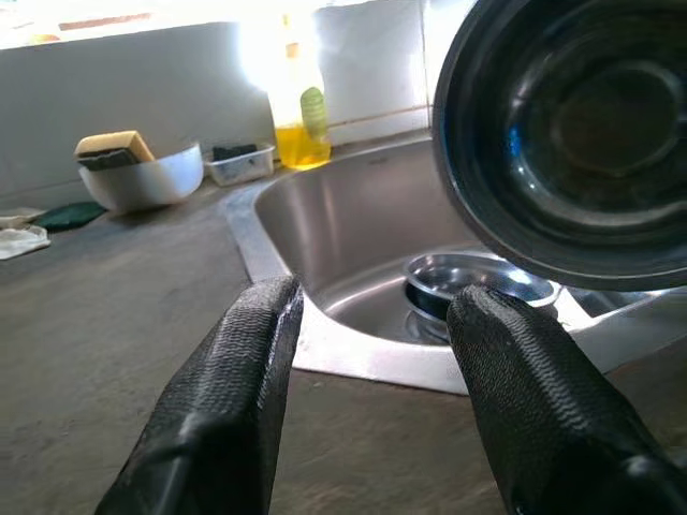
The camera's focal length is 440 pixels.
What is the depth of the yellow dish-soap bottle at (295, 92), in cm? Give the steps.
True size ≈ 6.8 cm
Edge pixels: (270, 95), (322, 89)
Size in the image = √((322 − 270)² + (95 − 89)²) = 52 px
Depth = focal length × true size ÷ size in the image = 440 × 6.8 ÷ 52 = 57.5 cm
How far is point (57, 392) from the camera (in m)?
0.21
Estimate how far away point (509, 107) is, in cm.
23.0
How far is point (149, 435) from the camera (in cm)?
5.8
